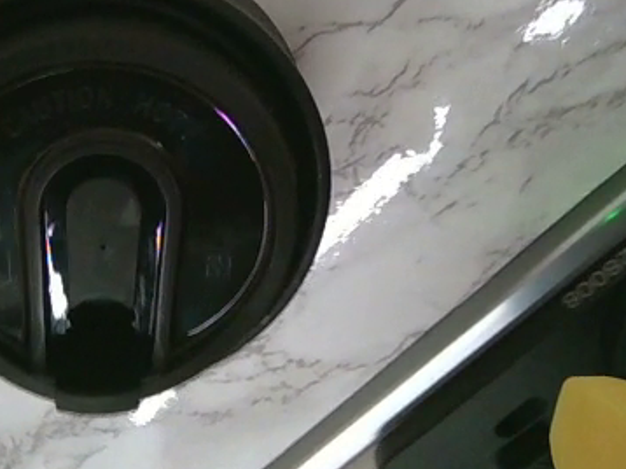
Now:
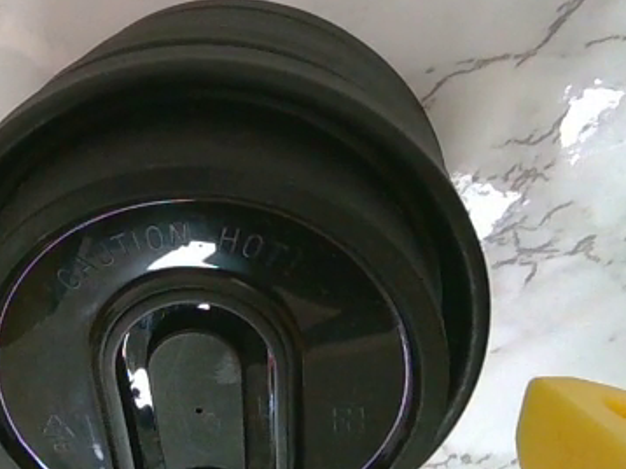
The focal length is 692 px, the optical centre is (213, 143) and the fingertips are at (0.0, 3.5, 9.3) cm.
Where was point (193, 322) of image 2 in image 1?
[106, 172]
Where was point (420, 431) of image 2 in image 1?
[270, 279]
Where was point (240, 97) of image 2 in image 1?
[161, 5]
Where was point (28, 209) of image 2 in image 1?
out of view
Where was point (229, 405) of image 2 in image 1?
[128, 243]
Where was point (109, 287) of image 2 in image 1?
[42, 137]
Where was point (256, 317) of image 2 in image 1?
[157, 170]
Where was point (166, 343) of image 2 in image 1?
[83, 188]
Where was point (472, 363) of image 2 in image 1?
[314, 239]
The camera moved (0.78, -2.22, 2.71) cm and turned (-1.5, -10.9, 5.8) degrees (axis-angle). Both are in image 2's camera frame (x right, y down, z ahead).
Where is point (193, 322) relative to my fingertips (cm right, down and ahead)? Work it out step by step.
Match in image 1: (106, 172)
Lens distortion: small
Corrected for the turn = (106, 172) rotated by (1.5, 10.9, -5.8) degrees = (241, 158)
Shift in y = 158 - 322 = -164 px
Pixels from centre = 158 - 143 = 15 px
Depth = (focal length × move down - pixels from centre × move ahead) / shift = (692 × (-2.22) - 15 × 2.71) / (-164) = (-1536.24 - 40.65) / (-164) = -1576.89 / (-164) = 9.6 cm
Right of the camera = (x - centre x) × depth / focal length = (193 - 213) × 9.6 / 692 = -0.3 cm
Down from the camera = (y - centre y) × depth / focal length = (322 - 143) × 9.6 / 692 = 2.5 cm
From the fingertips = (right, down, depth) - fingertips = (-0.3, 2.5, 9.6) - (0.0, 3.5, 9.3) = (-0.3, -1.0, 0.3) cm
Between the fingers? maybe
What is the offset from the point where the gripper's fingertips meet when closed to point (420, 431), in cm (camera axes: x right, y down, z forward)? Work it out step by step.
Match in image 1: (270, 279)
Lens distortion: small
Corrected for the turn = (270, 279) rotated by (1.5, 10.9, -5.8) degrees = (419, 251)
Shift in y = 251 - 431 = -180 px
Pixels from centre = 251 - 143 = 108 px
Depth = (focal length × move down - pixels from centre × move ahead) / shift = (692 × (-2.22) - 108 × 2.71) / (-180) = (-1536.24 - 292.68) / (-180) = -1828.92 / (-180) = 10.2 cm
Right of the camera = (x - centre x) × depth / focal length = (420 - 213) × 10.2 / 692 = 3.1 cm
Down from the camera = (y - centre y) × depth / focal length = (431 - 143) × 10.2 / 692 = 4.2 cm
From the fingertips = (right, down, depth) - fingertips = (3.1, 4.2, 10.2) - (0.0, 3.5, 9.3) = (3.1, 0.7, 0.9) cm
Between the fingers? maybe
